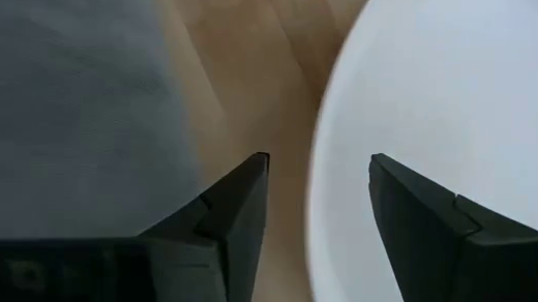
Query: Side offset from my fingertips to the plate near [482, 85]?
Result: Centering the tool tip on the plate near [482, 85] calls for a sideways translation of 9 cm to the right.
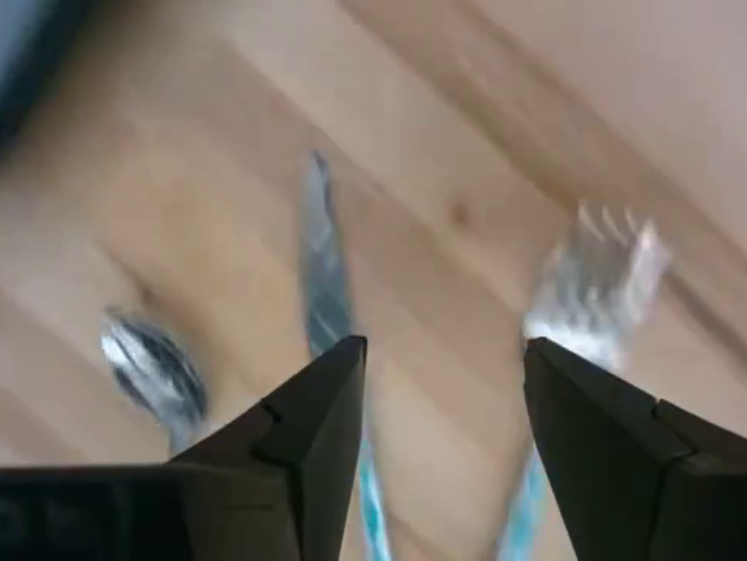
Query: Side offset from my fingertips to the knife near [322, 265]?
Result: Centering the tool tip on the knife near [322, 265] calls for a sideways translation of 4 cm to the left.
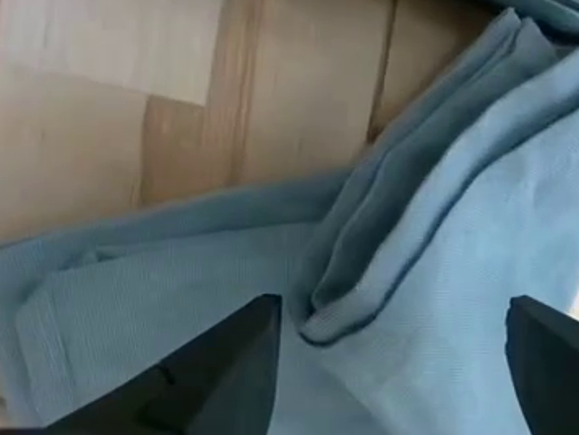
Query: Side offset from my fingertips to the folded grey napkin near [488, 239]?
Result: Centering the tool tip on the folded grey napkin near [488, 239] calls for a sideways translation of 2 cm to the right.
